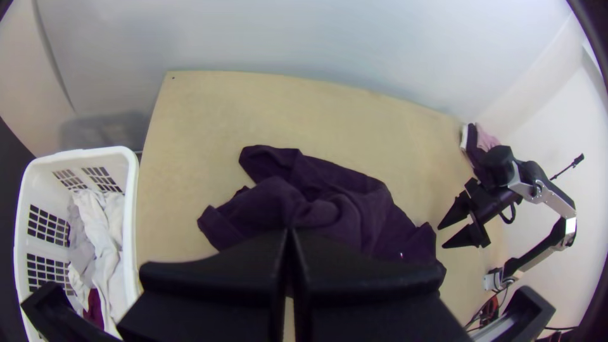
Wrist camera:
### Is pixel x=106, y=176 or pixel x=286, y=38 the nearer one?
Pixel x=106, y=176.

### What's the z-distance of pixel x=167, y=23 from the camera? [meters]
~0.346 m.

### Say the depth of pixel x=230, y=87. [meters]
~0.474 m.

